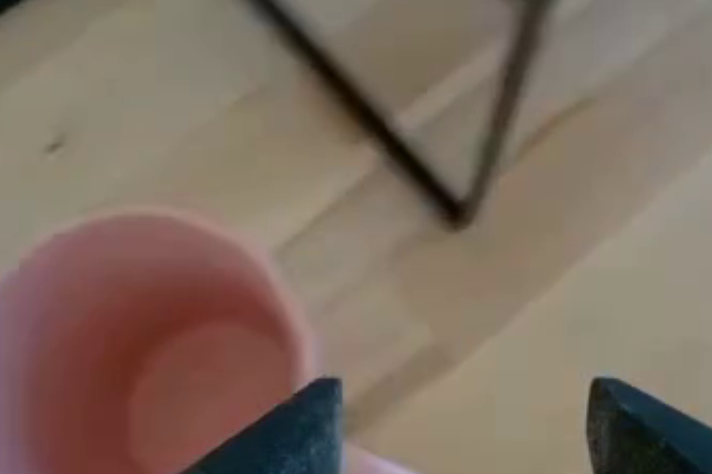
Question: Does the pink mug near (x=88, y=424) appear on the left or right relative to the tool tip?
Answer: Left.

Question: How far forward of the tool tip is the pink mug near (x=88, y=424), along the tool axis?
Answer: 9.7 centimeters.

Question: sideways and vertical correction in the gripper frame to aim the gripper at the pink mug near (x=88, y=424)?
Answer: Left 11.2 centimeters, down 6.4 centimeters.

